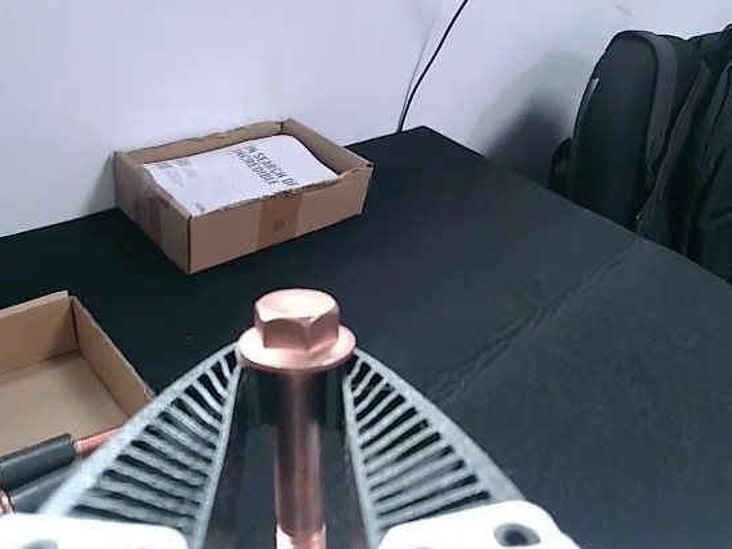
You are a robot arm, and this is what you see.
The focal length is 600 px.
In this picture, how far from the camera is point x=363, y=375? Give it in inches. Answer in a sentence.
The estimated depth of point x=363, y=375 from the camera is 4.4 in.

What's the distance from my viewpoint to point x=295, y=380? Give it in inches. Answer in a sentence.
In this image, the depth of point x=295, y=380 is roughly 4.3 in.

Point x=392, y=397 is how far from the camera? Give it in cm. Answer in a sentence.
Along the camera's viewing axis, point x=392, y=397 is 10.5 cm out.

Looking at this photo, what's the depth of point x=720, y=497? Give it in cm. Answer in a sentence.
The range from the camera to point x=720, y=497 is 37.4 cm.

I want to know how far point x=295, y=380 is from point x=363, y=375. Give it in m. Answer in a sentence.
The distance separating point x=295, y=380 and point x=363, y=375 is roughly 0.012 m.

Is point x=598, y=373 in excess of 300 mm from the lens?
yes

